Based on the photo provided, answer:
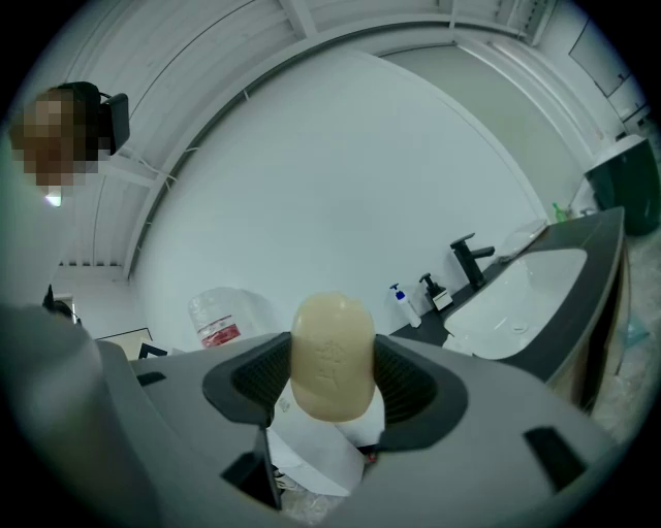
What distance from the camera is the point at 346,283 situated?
2.016ft

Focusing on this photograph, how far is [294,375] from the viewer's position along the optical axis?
0.10 metres

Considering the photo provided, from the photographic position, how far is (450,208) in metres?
0.51

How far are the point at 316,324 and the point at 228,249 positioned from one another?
2.956 ft

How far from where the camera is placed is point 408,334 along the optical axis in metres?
0.47

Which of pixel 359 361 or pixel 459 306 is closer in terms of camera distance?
pixel 359 361

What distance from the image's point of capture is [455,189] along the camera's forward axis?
1.645 ft

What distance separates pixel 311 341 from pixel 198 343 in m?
1.27

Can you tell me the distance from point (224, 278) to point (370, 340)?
0.94 meters

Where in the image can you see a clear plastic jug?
(219,312)

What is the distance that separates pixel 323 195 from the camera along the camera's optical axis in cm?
64.9

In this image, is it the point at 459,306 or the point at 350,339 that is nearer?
the point at 350,339

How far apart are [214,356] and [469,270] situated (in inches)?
25.84

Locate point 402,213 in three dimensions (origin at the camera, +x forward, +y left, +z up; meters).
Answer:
(0.563, -0.275, 0.189)

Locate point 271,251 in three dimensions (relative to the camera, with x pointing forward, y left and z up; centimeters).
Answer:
(71.0, 28.8, 5.3)

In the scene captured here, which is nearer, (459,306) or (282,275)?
(459,306)

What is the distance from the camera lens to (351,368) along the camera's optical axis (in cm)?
9.7

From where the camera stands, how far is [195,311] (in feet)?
1.67

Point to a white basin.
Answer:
[527,290]
